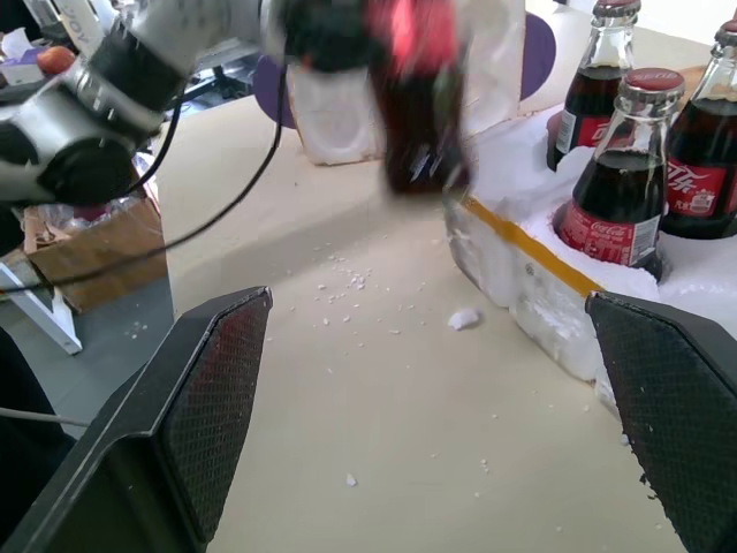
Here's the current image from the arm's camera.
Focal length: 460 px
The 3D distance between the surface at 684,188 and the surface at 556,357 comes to 12.9cm.
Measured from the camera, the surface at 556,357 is 30.5cm away.
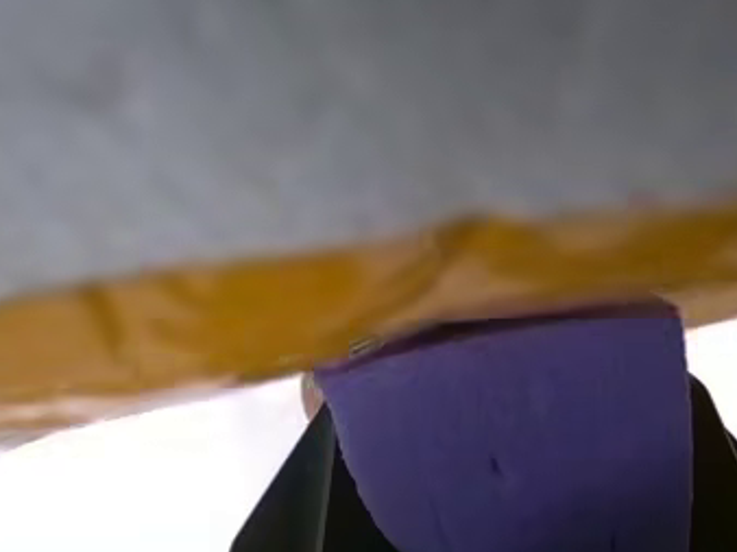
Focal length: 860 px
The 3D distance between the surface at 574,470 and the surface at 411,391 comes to 1.3cm.
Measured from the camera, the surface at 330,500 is 6.5cm away.
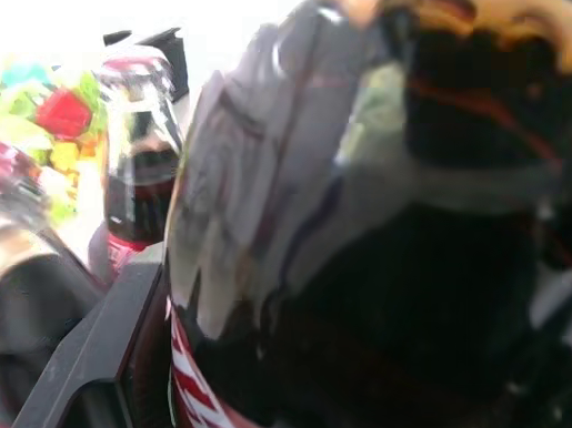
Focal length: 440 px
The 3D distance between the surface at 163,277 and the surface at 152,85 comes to 12.3cm.
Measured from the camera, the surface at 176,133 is 18.8cm away.
